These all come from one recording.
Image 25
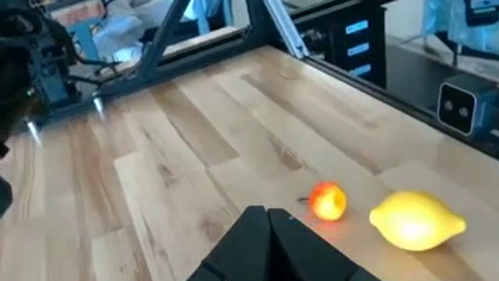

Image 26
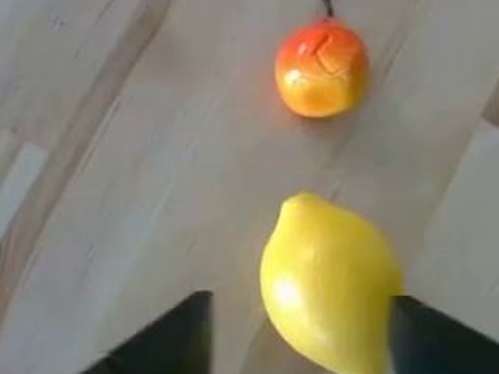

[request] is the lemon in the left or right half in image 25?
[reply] right
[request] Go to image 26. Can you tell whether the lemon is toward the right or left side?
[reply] right
